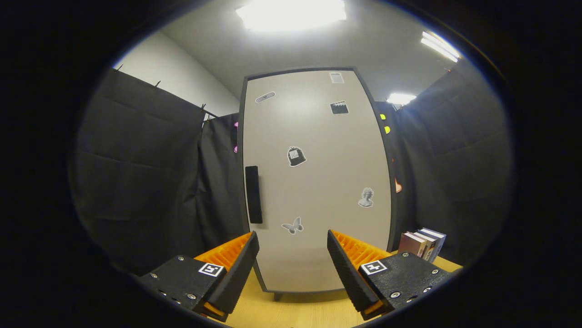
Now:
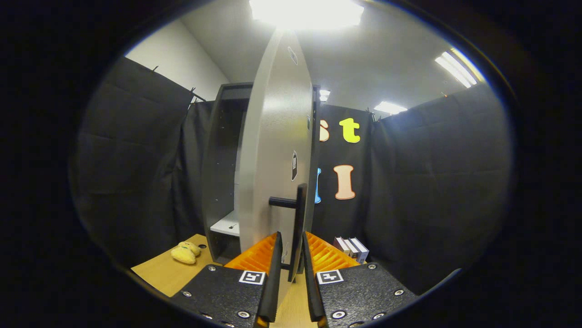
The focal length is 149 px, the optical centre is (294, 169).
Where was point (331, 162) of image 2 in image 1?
hidden
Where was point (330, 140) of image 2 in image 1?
hidden
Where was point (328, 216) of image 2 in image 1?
hidden
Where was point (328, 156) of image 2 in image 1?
hidden
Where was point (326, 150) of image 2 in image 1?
hidden
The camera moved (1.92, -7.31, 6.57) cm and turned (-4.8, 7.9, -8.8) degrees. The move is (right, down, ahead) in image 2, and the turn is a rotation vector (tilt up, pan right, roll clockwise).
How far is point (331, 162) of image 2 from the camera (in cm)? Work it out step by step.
In image 1: hidden, so can't triangulate
Depth ≈ 116.7 cm
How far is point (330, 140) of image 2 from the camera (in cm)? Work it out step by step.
In image 1: hidden, so can't triangulate
Depth ≈ 119.1 cm
